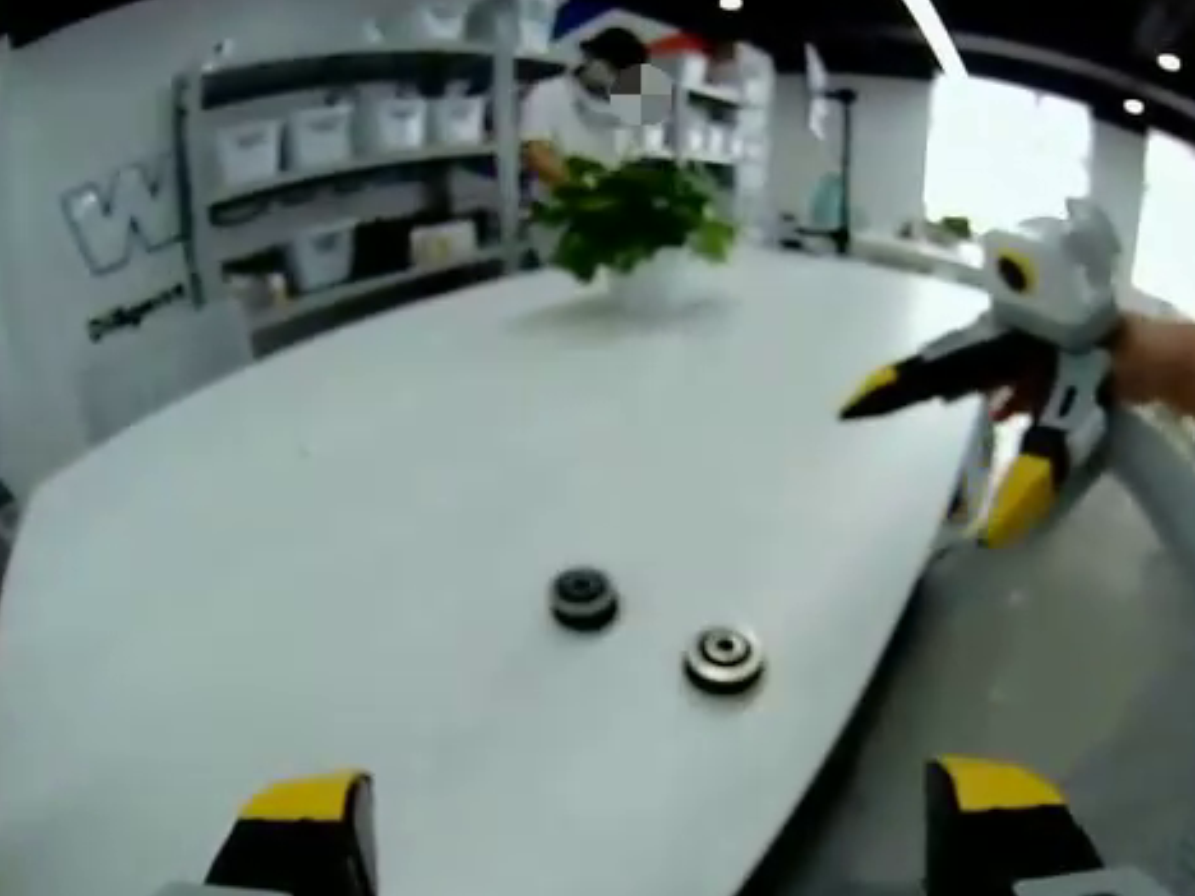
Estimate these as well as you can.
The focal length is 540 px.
[request] I'm curious how wide the small metal wheel near (726, 654) is. Roughly is fine.
[reply] About 4 cm.
[request] Which one is closer to the lens, the green plant near (647, 208) or the small metal wheel near (726, 654), in this image?
[reply] The small metal wheel.
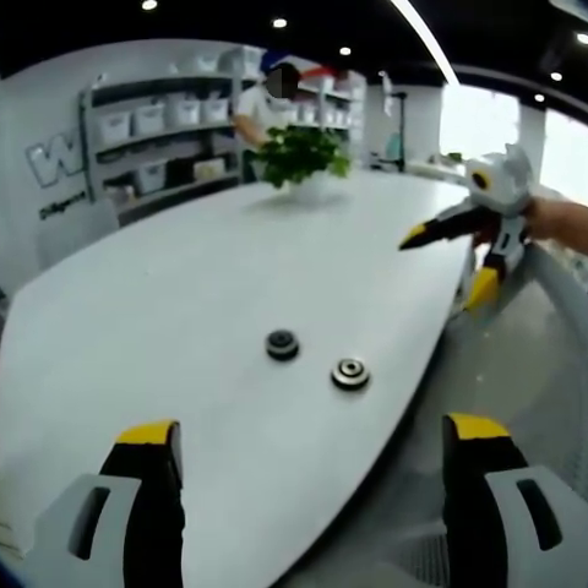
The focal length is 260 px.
[request] Which one is closer to the lens, the small metal wheel near (350, 376) or the green plant near (295, 152), in this image?
[reply] The small metal wheel.
